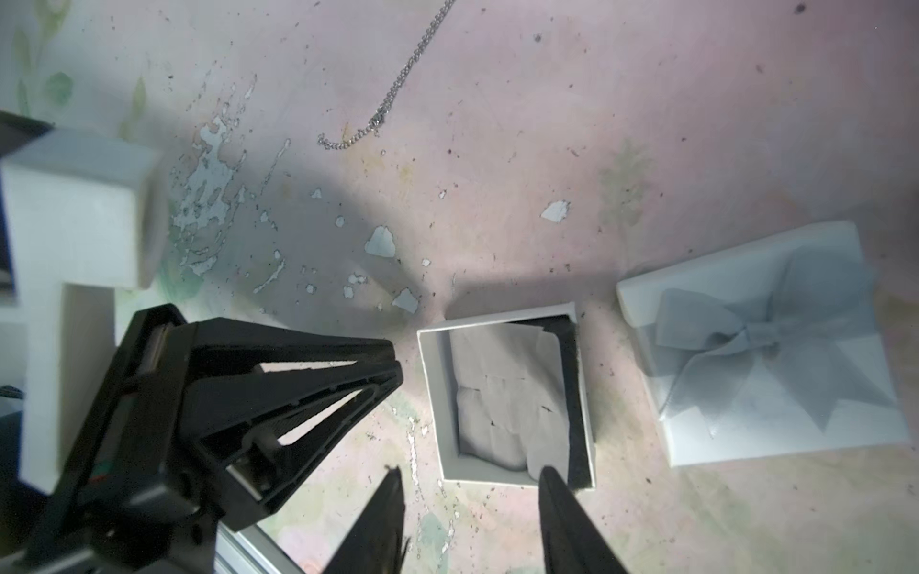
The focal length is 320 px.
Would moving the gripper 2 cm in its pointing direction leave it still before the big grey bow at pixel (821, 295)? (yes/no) Yes.
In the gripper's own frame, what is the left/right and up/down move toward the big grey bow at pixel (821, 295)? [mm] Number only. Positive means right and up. 121, 39
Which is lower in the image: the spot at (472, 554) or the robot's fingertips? The spot at (472, 554).
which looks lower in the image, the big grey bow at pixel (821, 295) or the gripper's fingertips The gripper's fingertips.
